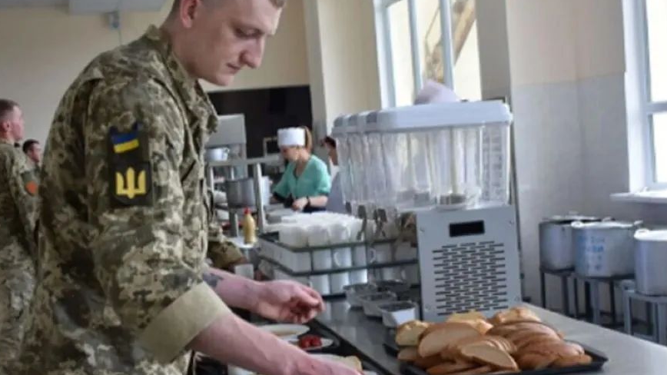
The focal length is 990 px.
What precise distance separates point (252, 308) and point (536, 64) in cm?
533

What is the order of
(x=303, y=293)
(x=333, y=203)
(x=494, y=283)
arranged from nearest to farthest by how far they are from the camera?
1. (x=303, y=293)
2. (x=494, y=283)
3. (x=333, y=203)

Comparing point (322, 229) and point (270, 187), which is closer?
point (322, 229)

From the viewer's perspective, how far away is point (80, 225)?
1499 mm

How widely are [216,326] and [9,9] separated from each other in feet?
35.0

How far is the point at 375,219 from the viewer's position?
2.98 metres

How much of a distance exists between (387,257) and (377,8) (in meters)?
7.51

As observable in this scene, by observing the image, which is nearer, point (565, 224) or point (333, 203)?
point (565, 224)

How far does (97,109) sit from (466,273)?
4.43 feet

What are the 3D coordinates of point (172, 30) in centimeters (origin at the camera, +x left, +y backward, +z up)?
(26, -159, 26)

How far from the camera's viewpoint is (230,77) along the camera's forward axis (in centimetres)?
166

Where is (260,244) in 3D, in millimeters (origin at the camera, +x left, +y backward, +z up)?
(289, -3867, -225)

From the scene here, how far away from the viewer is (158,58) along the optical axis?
1527 millimetres

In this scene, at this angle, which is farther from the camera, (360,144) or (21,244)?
(21,244)

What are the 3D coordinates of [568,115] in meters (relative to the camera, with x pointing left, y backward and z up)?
(-1.61, -6.84, 0.49)

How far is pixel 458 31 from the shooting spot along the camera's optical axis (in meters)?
8.56

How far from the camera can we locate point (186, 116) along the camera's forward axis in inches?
59.7

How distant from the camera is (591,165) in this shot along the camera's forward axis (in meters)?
6.73

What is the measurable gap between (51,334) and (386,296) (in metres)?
1.35

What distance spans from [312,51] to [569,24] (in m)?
4.29

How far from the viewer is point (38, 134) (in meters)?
11.2

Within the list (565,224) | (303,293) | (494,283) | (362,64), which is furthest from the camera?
(362,64)

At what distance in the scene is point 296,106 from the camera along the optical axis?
11.5 metres
